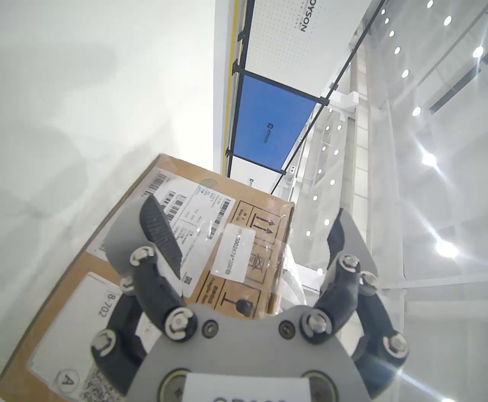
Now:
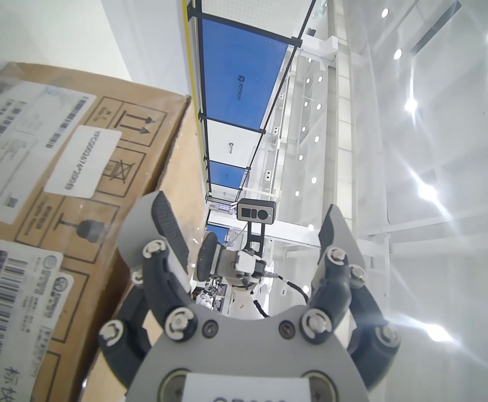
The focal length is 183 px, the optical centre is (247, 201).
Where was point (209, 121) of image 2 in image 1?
[234, 157]
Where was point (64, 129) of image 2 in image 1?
[217, 225]
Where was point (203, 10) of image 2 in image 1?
[246, 68]
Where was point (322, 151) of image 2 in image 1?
[338, 195]
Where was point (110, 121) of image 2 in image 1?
[247, 221]
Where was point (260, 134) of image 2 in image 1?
[281, 174]
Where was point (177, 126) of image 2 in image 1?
[287, 227]
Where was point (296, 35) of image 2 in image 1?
[324, 96]
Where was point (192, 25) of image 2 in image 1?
[234, 79]
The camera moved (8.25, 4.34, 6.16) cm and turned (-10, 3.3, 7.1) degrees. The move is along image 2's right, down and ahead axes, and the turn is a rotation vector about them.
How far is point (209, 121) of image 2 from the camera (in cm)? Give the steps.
Match in image 1: (234, 157)
Lens distortion: small
Without the rotation = (234, 157) rotated by (10, -3.3, -7.1) degrees = (214, 124)
Disparity in x = 214 - 209 = 5 px, too small to triangulate
Estimated depth: about 336.0 cm
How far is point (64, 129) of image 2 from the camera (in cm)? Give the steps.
Match in image 1: (217, 225)
Lens distortion: too large to triangulate
Estimated depth: about 11.0 cm
